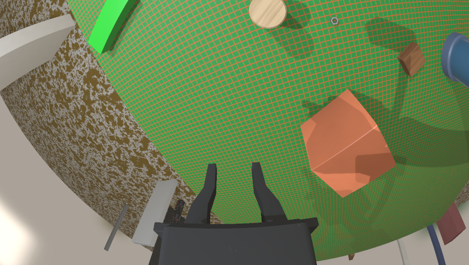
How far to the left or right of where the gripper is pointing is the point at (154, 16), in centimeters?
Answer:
Left: 10.7 cm
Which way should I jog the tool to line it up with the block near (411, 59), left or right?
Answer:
Right
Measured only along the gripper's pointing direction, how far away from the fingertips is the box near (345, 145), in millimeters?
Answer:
44 mm
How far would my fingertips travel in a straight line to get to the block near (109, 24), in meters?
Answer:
0.263 m
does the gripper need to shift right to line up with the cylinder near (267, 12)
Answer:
Yes
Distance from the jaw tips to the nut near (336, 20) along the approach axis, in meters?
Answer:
0.143 m
